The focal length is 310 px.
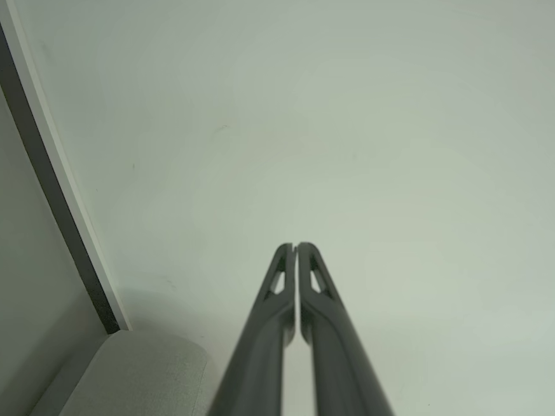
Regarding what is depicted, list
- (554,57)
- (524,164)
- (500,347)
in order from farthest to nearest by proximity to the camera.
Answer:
(500,347) → (524,164) → (554,57)

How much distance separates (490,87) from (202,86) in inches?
18.55

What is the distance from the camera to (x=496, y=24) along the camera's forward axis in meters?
0.456

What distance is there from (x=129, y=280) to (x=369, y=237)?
0.564 m

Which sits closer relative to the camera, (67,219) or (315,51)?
(315,51)

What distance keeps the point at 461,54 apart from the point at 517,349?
30.92 inches

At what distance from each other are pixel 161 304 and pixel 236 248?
27.1 centimetres

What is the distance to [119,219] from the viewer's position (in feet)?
2.140

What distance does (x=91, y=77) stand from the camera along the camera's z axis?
0.522 m

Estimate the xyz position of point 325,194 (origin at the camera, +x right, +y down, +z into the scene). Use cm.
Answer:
(9.4, -2.5, 60.1)

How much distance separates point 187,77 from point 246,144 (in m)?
0.141

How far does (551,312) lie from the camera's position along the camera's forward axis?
2.310 feet

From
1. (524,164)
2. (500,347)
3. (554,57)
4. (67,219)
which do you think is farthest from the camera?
(500,347)

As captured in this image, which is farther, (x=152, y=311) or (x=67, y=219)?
(x=152, y=311)

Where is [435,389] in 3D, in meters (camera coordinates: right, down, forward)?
(0.483, 0.552, 0.878)

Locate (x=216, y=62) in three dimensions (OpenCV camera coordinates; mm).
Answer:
(-95, -229, 502)

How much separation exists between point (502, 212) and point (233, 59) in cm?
58.3

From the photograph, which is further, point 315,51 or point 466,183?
point 466,183

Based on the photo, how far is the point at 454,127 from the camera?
0.531 m

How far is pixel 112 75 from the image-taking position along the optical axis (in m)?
0.519

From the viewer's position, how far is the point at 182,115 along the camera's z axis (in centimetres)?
54.3

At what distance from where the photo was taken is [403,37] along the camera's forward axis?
47.3 cm

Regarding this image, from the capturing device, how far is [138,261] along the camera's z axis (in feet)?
2.307
